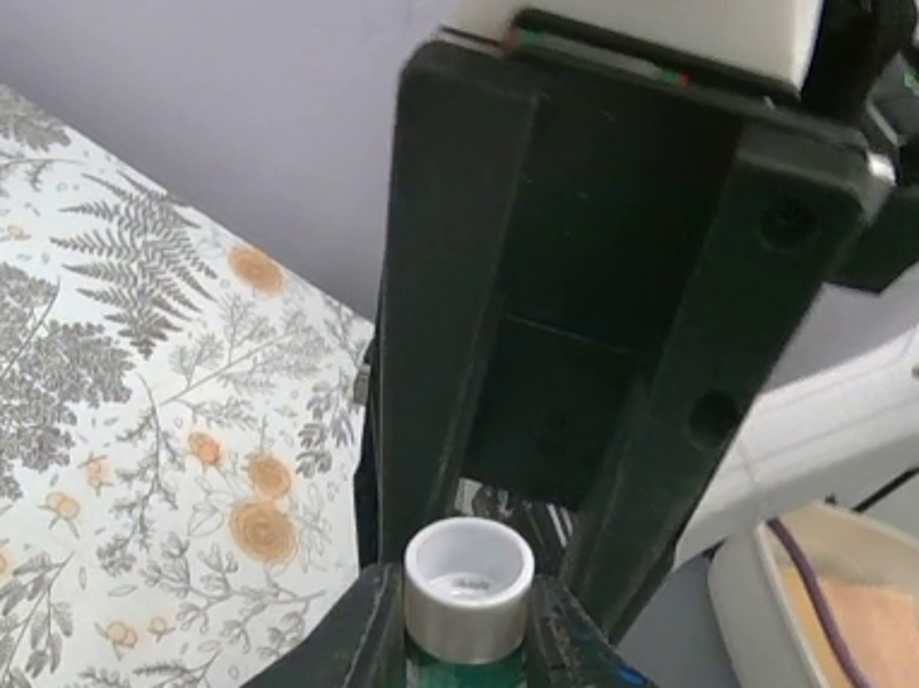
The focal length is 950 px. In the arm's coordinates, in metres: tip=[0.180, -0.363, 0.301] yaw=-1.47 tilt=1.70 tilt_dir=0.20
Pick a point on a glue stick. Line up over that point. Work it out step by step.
Glue stick: pixel (470, 568)
Going straight down, the gripper lands at: (465, 594)
Offset right in the picture ~ -0.005 m
Offset up in the picture ~ -0.004 m
Picture right, in the arm's axes = (cos(yaw), sin(yaw)) = (cos(-1.47), sin(-1.47)) = (0.101, -0.995)
Picture up, in the arm's axes = (-sin(yaw), cos(yaw)) = (0.995, 0.101)
Move = offset right * picture right + offset up * picture up = -0.005 * (0.101, -0.995) + (-0.004) * (0.995, 0.101) = (-0.004, 0.005) m
Goal = tip + move = (0.180, -0.363) + (-0.004, 0.005) = (0.176, -0.358) m
Distance to move = sqrt((-0.004)**2 + 0.005**2) = 0.006 m
Already lined up (within 0.02 m)? 0.006 < 0.02, so yes
